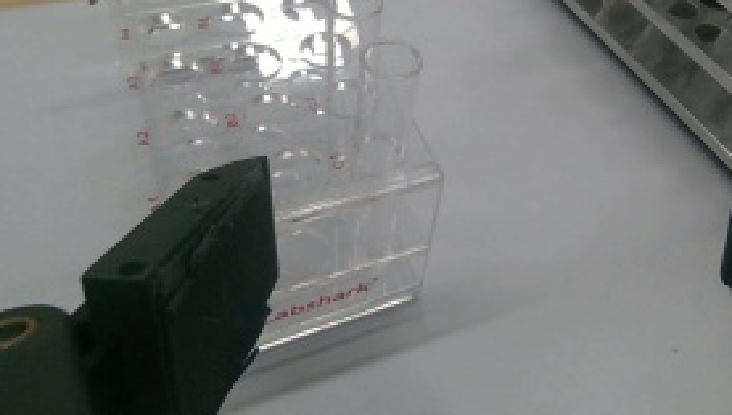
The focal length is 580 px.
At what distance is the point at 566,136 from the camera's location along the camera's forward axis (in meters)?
0.270

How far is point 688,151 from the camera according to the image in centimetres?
26.7

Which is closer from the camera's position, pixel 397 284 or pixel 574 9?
pixel 397 284

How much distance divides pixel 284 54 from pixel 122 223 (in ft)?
0.320

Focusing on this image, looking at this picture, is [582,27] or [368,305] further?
[582,27]

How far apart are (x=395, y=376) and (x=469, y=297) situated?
42mm

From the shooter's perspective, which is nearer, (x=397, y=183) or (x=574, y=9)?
(x=397, y=183)

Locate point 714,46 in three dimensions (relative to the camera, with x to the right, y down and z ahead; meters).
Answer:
(0.162, -0.075, 0.244)

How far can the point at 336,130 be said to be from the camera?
0.174 meters

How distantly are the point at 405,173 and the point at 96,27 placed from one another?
0.728 feet

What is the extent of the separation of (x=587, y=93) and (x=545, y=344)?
0.147m

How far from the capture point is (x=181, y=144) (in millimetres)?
169

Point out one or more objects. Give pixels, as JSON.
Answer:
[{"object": "clear acrylic rack", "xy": [265, 128]}]

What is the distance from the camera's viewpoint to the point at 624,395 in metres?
0.196

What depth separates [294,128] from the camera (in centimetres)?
17.3

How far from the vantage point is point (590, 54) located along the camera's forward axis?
30.9 centimetres

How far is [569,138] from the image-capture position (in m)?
0.269

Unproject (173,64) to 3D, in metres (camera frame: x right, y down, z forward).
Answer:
(-0.060, -0.045, 0.188)
